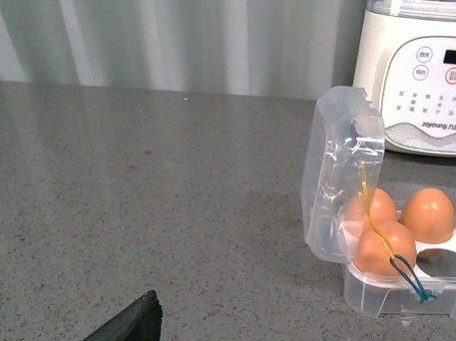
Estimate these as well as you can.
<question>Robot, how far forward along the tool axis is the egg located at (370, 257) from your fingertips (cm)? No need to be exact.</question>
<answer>about 14 centimeters</answer>
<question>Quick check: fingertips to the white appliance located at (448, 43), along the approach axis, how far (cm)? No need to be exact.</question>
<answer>about 40 centimeters</answer>
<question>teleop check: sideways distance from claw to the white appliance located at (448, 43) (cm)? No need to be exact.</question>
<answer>17 centimeters right</answer>
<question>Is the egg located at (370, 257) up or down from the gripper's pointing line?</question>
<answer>down</answer>
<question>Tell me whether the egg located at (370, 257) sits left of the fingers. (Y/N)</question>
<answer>N</answer>
